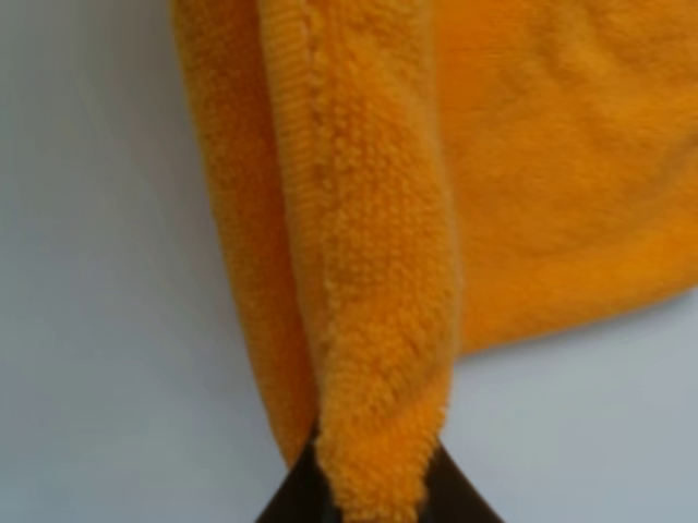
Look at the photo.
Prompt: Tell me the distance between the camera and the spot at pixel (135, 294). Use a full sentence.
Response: The camera is separated from the spot at pixel (135, 294) by 207 mm.

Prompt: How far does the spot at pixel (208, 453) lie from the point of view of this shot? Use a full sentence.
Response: The picture puts the spot at pixel (208, 453) at a depth of 231 mm.

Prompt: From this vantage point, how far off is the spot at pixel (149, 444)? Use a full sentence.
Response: The spot at pixel (149, 444) sits 103 mm from the camera.

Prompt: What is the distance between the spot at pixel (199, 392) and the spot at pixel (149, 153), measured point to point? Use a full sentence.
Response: In the real scene, the spot at pixel (199, 392) and the spot at pixel (149, 153) are separated by 81 mm, point to point.

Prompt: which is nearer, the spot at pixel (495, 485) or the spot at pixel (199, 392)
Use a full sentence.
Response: From the camera's viewpoint, the closer of the spot at pixel (495, 485) and the spot at pixel (199, 392) is the spot at pixel (199, 392).

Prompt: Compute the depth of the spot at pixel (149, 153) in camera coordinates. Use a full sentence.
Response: The spot at pixel (149, 153) appears at a camera distance of 197 mm.

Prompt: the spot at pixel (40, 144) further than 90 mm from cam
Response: yes

